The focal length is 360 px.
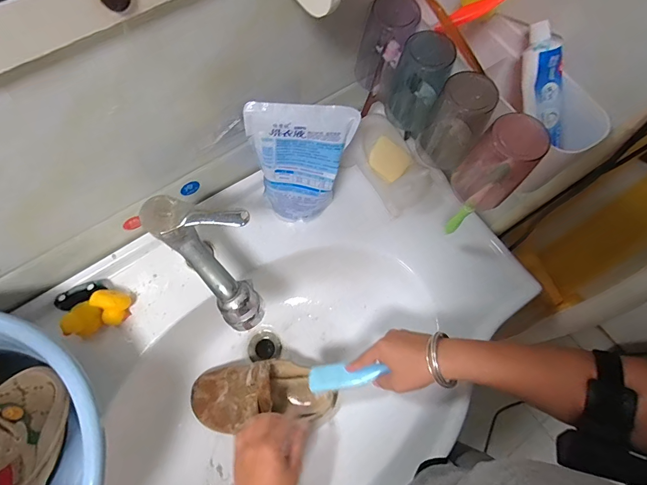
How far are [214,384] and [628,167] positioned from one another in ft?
2.887

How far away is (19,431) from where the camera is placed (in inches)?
14.60

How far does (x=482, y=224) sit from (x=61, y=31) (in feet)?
1.867

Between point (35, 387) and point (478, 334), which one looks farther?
point (478, 334)

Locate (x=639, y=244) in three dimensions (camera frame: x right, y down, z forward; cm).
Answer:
(58.5, 0.3, 68.5)

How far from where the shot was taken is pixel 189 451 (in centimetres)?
53.3

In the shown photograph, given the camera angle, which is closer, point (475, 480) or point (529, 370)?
point (475, 480)

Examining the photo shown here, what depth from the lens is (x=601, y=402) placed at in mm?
347

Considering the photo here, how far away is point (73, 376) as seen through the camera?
1.252 ft

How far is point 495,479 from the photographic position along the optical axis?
271 millimetres

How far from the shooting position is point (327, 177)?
0.477 meters

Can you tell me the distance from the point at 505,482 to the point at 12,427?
1.522 feet

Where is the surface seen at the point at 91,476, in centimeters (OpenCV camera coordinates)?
(-23.0, 23.2, 35.7)

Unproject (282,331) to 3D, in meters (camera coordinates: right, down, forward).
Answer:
(-0.076, 0.163, 0.662)

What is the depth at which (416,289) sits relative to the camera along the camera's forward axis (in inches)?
23.13

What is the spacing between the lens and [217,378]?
1.946 ft

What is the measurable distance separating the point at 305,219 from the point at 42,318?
15.59 inches

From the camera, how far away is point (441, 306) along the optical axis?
1.886 ft

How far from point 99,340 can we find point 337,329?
14.60 inches

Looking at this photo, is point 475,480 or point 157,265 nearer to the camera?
point 475,480

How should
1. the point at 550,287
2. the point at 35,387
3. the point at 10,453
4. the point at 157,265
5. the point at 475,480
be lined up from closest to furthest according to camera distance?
1. the point at 475,480
2. the point at 10,453
3. the point at 35,387
4. the point at 157,265
5. the point at 550,287

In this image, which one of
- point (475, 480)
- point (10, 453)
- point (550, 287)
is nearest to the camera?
point (475, 480)

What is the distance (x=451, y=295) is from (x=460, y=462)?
0.230m
